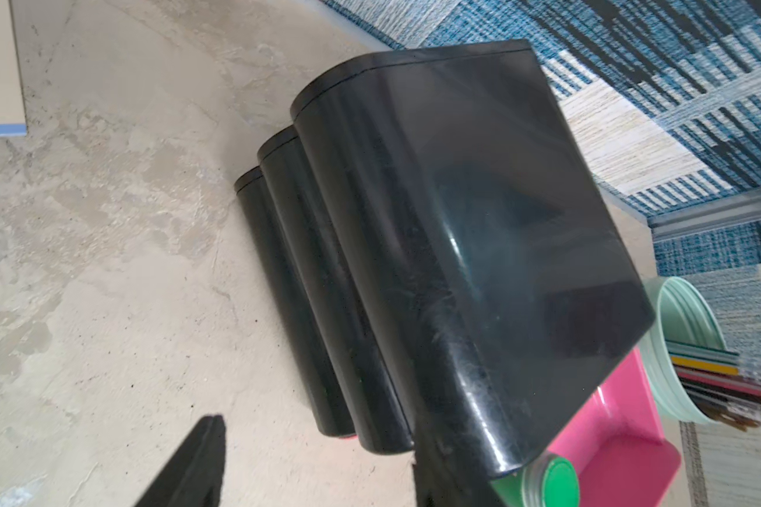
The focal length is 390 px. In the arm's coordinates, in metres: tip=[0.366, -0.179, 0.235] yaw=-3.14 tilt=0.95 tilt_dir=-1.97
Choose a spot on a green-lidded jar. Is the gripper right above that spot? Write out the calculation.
Green-lidded jar: at (537, 489)
Where the gripper would land: (175, 398)
Error right in the picture ~ 0.158 m
Error up in the picture ~ -0.038 m
Picture right, in the arm's axes = (cos(yaw), sin(yaw)) = (cos(-3.14), sin(-3.14)) = (-1.000, -0.002)
Picture up, in the arm's axes = (-sin(yaw), cos(yaw)) = (0.002, -1.000)
Move = error right * picture right + error up * picture up = 0.158 * (-1.000, -0.002) + (-0.038) * (0.002, -1.000) = (-0.158, 0.038) m
New position = tip + move = (0.366, -0.179) + (-0.158, 0.038) = (0.208, -0.141) m
Length of the move = sqrt((-0.158)**2 + 0.038**2) = 0.163 m
Lined up (within 0.02 m)? 0.163 >= 0.02, so no
